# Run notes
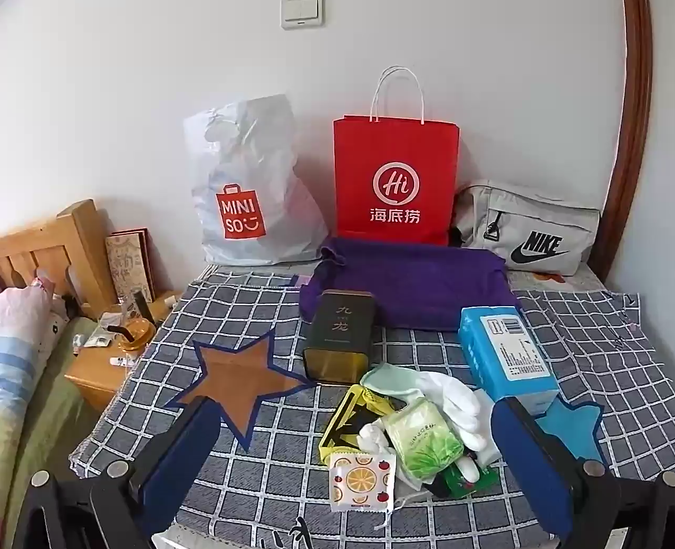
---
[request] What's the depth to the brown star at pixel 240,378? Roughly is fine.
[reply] 398 millimetres.
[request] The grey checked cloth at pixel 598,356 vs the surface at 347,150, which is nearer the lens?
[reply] The grey checked cloth at pixel 598,356.
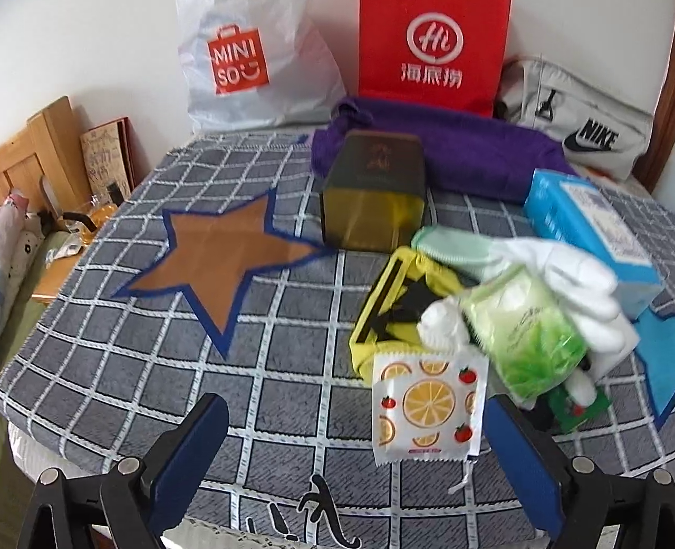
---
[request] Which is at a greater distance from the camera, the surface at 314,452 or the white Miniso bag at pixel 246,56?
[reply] The white Miniso bag at pixel 246,56.
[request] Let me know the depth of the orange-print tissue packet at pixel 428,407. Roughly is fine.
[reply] 156 millimetres.
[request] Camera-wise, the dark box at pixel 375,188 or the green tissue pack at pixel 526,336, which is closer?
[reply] The green tissue pack.
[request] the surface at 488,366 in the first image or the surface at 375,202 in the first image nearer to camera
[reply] The surface at 488,366 in the first image.
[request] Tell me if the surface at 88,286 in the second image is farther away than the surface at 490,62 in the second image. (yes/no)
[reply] No.
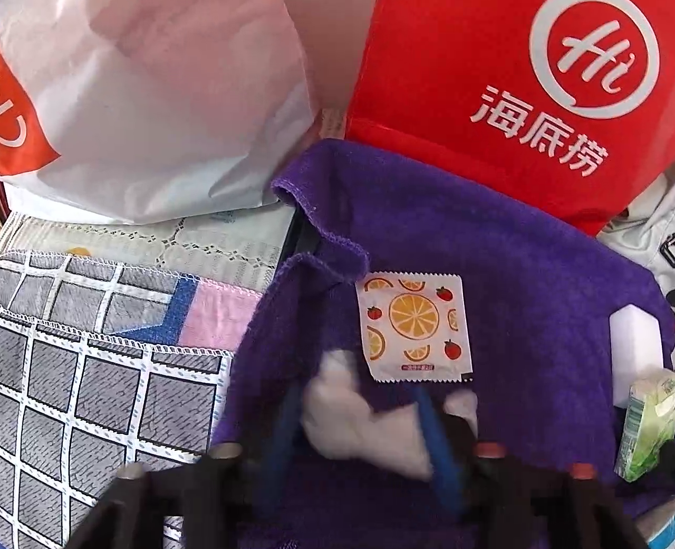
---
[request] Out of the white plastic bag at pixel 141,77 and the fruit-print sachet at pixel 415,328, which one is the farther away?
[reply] The fruit-print sachet.
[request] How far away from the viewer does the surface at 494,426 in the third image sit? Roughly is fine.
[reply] 145 millimetres.
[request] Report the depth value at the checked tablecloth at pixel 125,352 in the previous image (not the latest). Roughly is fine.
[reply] 199 millimetres.
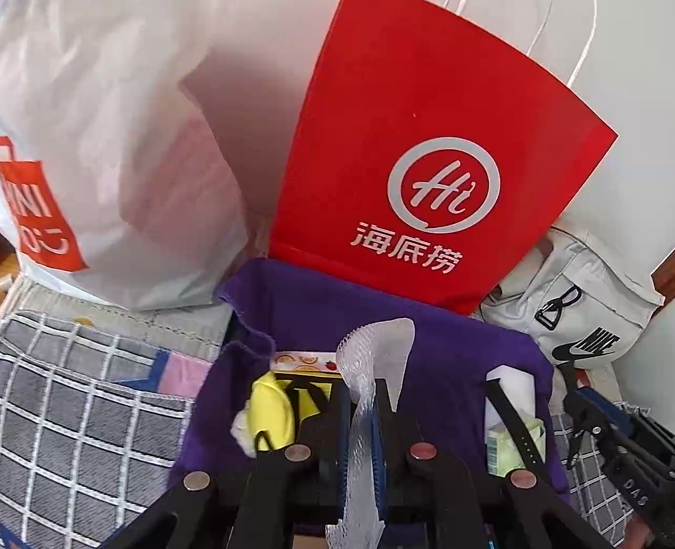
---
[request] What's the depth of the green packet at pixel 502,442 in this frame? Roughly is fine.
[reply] 223 millimetres.
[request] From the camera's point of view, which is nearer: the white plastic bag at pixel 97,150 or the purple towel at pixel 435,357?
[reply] The white plastic bag.
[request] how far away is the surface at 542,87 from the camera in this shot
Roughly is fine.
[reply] 155 millimetres.
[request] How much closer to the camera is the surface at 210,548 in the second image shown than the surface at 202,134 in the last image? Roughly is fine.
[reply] 63 millimetres.
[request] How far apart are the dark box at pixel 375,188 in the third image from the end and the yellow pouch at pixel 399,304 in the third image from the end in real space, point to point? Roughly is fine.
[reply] 86 millimetres.
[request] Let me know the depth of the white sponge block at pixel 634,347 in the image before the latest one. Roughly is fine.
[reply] 159 millimetres.
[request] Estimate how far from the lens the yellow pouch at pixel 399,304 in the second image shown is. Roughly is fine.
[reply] 205 millimetres.
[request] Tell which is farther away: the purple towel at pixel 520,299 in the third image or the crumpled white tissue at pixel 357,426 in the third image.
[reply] The purple towel.
